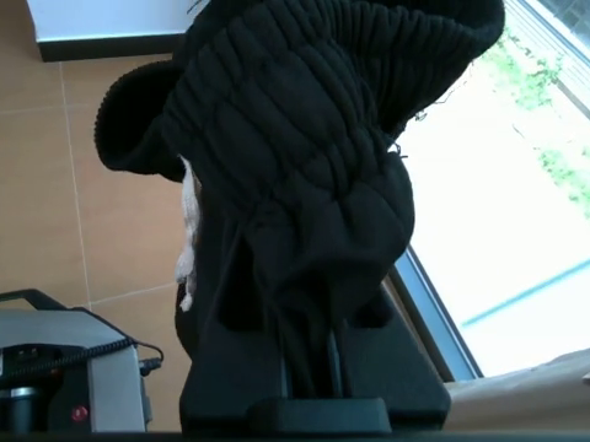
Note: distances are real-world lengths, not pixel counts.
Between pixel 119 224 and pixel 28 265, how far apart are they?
11.00 inches

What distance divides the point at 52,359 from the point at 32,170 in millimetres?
718

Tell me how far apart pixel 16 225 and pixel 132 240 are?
0.34 meters

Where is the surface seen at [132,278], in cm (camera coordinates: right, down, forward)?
(-49.1, 17.3, 115.5)

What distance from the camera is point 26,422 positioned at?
0.74 meters

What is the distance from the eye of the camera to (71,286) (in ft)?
3.55

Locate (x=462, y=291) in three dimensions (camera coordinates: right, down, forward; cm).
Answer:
(55.8, 23.7, 137.3)

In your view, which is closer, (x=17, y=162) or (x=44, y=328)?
(x=44, y=328)

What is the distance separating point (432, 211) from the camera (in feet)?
4.77

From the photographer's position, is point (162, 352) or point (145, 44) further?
point (145, 44)

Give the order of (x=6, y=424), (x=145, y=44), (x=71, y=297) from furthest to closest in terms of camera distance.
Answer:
(x=145, y=44) > (x=71, y=297) > (x=6, y=424)

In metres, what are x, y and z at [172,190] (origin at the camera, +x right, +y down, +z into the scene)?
(-0.417, -0.103, 1.322)

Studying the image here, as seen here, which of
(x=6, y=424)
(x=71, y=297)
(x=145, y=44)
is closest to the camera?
(x=6, y=424)

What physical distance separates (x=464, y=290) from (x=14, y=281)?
139.0 centimetres

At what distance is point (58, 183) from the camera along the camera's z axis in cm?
121.7

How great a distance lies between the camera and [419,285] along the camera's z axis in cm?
135.9

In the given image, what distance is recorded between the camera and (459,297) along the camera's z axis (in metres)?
1.38

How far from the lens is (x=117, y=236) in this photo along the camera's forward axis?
118.5cm

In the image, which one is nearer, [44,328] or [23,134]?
[44,328]

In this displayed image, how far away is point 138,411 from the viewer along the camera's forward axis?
0.80 meters

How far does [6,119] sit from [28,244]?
1.716ft

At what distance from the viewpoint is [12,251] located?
3.524 feet

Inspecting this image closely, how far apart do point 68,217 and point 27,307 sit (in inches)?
15.53
